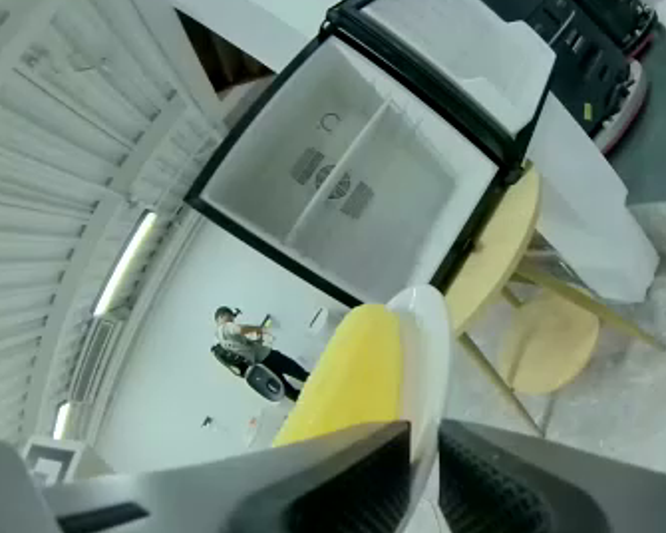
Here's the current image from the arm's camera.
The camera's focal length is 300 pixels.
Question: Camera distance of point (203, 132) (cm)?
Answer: Roughly 343.8cm.

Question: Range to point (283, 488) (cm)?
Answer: Depth: 6.2cm.

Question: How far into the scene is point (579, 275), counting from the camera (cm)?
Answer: Around 85.9cm.

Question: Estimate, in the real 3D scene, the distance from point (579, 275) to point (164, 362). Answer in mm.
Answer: Looks like 4844mm.

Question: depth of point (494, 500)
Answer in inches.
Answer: I'd estimate 2.5in.

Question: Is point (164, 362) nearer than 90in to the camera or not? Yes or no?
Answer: No.

